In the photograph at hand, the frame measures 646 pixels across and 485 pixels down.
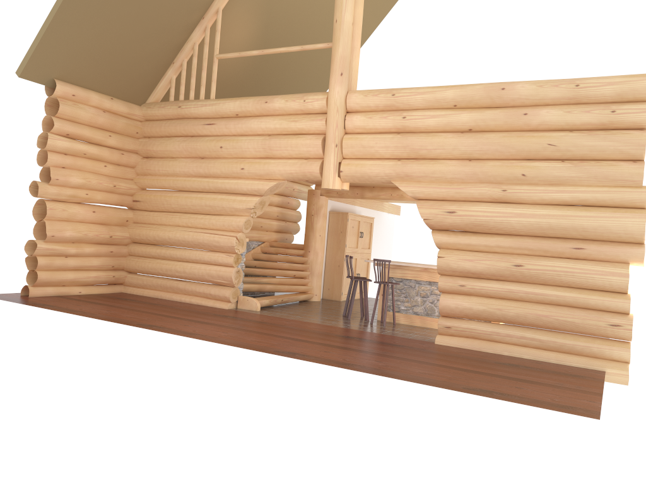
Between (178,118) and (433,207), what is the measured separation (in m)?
6.47

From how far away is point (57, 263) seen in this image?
11551 mm

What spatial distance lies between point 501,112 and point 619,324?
3825mm

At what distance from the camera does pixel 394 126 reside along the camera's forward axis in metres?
10.2

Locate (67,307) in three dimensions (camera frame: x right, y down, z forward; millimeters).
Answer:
(-4682, 1183, 10238)

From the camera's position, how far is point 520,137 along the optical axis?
9117 mm

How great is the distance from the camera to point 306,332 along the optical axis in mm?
9622

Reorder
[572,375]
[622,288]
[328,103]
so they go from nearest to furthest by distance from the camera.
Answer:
[572,375] → [622,288] → [328,103]

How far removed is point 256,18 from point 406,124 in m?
5.70

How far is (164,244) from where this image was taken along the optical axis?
1266 cm

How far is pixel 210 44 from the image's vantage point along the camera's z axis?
43.4 feet

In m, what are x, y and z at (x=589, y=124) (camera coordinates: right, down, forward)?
(4.16, -1.84, 8.74)

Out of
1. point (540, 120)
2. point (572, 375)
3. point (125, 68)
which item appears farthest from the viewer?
point (125, 68)

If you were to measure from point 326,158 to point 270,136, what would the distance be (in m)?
1.49

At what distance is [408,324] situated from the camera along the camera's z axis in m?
11.6

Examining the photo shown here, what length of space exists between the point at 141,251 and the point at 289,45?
675cm

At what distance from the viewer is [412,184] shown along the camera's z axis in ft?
32.8

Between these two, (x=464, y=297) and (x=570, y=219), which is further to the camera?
(x=464, y=297)

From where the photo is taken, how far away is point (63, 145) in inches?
447

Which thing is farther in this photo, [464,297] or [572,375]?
[464,297]

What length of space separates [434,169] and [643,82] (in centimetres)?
336

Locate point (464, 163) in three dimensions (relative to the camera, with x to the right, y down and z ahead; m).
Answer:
(2.42, -1.35, 9.56)

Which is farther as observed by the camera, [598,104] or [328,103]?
[328,103]
